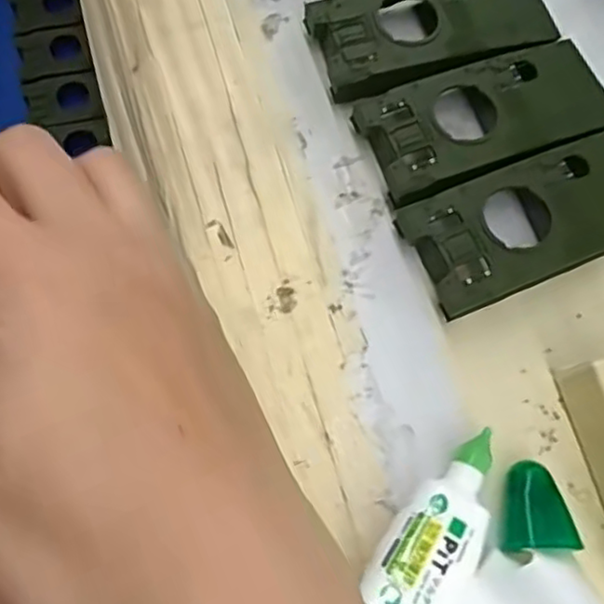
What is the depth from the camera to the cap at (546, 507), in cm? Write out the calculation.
Edges: (531, 460), (531, 552)
Actual size across the view ≈ 3.2 cm
Size in pixels = 552 - 460 = 92 px
Focal length ≈ 650 px
Depth = focal length · actual size / size in pixels = 650 · 3.2 / 92 = 22.6 cm
